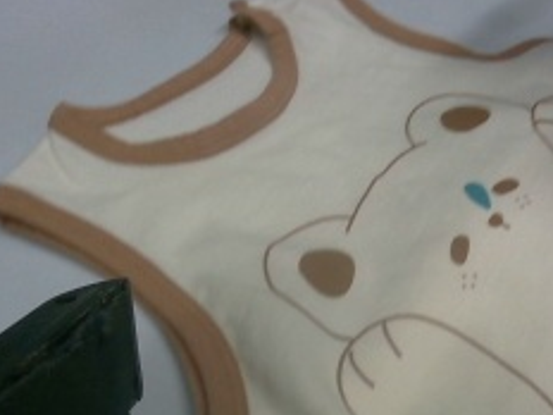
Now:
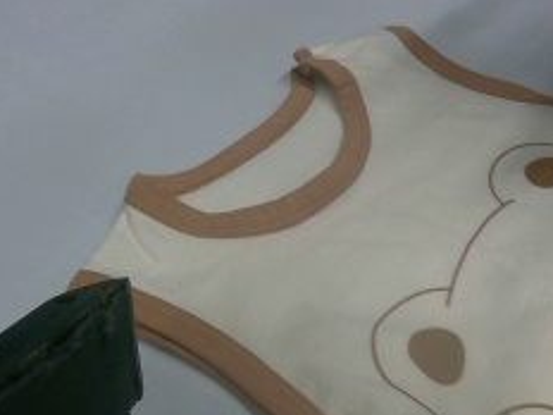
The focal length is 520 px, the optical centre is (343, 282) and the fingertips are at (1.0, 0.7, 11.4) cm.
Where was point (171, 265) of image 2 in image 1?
[88, 186]
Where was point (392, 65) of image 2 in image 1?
[326, 18]
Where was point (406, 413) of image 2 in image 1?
[286, 318]
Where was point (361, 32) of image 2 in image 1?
out of view
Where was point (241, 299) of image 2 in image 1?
[151, 217]
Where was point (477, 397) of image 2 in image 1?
[359, 308]
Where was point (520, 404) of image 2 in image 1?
[398, 314]
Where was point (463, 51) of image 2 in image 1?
[398, 8]
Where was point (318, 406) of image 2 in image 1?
[205, 309]
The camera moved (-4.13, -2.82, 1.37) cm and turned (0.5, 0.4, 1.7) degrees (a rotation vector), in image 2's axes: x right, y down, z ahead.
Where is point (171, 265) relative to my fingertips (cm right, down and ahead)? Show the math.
Match in image 1: (88, 186)
Lens distortion: small
Without the rotation = (88, 186) rotated by (-0.5, -0.4, -1.7) degrees = (81, 198)
Shift in x = 81 - 171 = -90 px
Pixels from centre = 81 - 343 = -262 px
Depth = (focal length · move right - pixels from centre · move ahead) / shift = (520 · (-4.13) - (-262) · 1.37) / (-90) = (-2147.6 - (-358.94)) / (-90) = -1788.66 / (-90) = 19.9 cm
Right of the camera = (x - centre x) · depth / focal length = (171 - 343) · 19.9 / 520 = -6.6 cm
Down from the camera = (y - centre y) · depth / focal length = (265 - 282) · 19.9 / 520 = -0.7 cm
From the fingertips = (right, down, depth) - fingertips = (-6.6, -0.7, 19.9) - (1.0, 0.7, 11.4) = (-7.6, -1.4, 8.5) cm
Would closing now pinch that exact spot? no
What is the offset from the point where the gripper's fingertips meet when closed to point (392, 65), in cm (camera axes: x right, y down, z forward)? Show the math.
Match in image 1: (326, 18)
Lens distortion: small
Without the rotation = (326, 18) rotated by (-0.5, -0.4, -1.7) degrees = (315, 24)
Shift in x = 315 - 392 = -77 px
Pixels from centre = 315 - 343 = -28 px
Depth = (focal length · move right - pixels from centre · move ahead) / shift = (520 · (-4.13) - (-28) · 1.37) / (-77) = (-2147.6 - (-38.36)) / (-77) = -2109.24 / (-77) = 27.4 cm
Right of the camera = (x - centre x) · depth / focal length = (392 - 343) · 27.4 / 520 = 2.6 cm
Down from the camera = (y - centre y) · depth / focal length = (65 - 282) · 27.4 / 520 = -11.4 cm
From the fingertips = (right, down, depth) - fingertips = (2.6, -11.4, 27.4) - (1.0, 0.7, 11.4) = (1.6, -12.1, 16.0) cm
Would closing now pinch that exact spot? no
